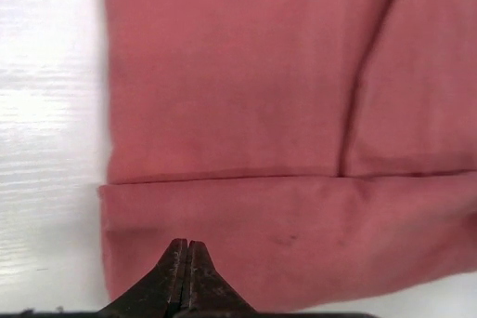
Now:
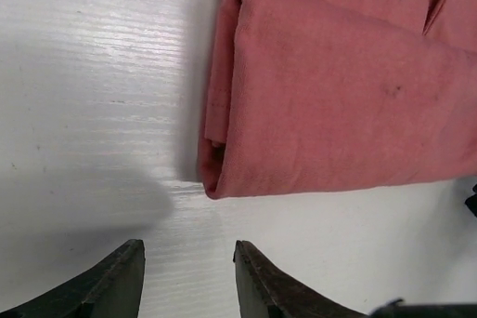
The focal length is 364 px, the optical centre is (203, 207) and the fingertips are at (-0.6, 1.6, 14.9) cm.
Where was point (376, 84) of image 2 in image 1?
[263, 237]
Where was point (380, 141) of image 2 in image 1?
[276, 287]
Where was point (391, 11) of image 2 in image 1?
[286, 155]
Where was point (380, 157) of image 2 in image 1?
[279, 300]
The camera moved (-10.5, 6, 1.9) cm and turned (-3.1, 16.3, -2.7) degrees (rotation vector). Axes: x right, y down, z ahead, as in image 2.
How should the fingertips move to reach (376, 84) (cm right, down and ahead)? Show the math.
Same point in image 1: (263, 237)
Lens distortion: small
With the camera's turn undone = (263, 237) rotated by (3.1, -16.3, 2.7) degrees = (158, 217)
Parallax in x = 158 − 376 = -218 px
Pixels from centre = 158 − 203 = -45 px
Depth = (focal length × move right − pixels from centre × move ahead) ÷ parallax = (364 × (-10.5) − (-45) × 1.9) ÷ (-218) = (-3822 − (-85.5)) ÷ (-218) = -3736.5 ÷ (-218) = 17.1 cm
Right of the camera = (x − centre x) × depth ÷ focal length = (376 − 203) × 17.1 ÷ 364 = 8.1 cm
Down from the camera = (y − centre y) × depth ÷ focal length = (84 − 207) × 17.1 ÷ 364 = -5.8 cm
Offset = (right, down, depth) − fingertips = (8.1, -5.8, 17.1) − (-0.6, 1.6, 14.9) = (8.7, -7.4, 2.2) cm
Between the fingers? no
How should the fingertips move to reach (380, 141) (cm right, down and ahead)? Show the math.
Same point in image 1: (276, 287)
Lens distortion: small
With the camera's turn undone = (276, 287) rotated by (3.1, -16.3, 2.7) degrees = (168, 266)
Parallax in x = 168 − 380 = -212 px
Pixels from centre = 168 − 203 = -35 px
Depth = (focal length × move right − pixels from centre × move ahead) ÷ parallax = (364 × (-10.5) − (-35) × 1.9) ÷ (-212) = (-3822 − (-66.5)) ÷ (-212) = -3755.5 ÷ (-212) = 17.7 cm
Right of the camera = (x − centre x) × depth ÷ focal length = (380 − 203) × 17.7 ÷ 364 = 8.6 cm
Down from the camera = (y − centre y) × depth ÷ focal length = (141 − 207) × 17.7 ÷ 364 = -3.2 cm
Offset = (right, down, depth) − fingertips = (8.6, -3.2, 17.7) − (-0.6, 1.6, 14.9) = (9.2, -4.8, 2.8) cm
Between the fingers? no
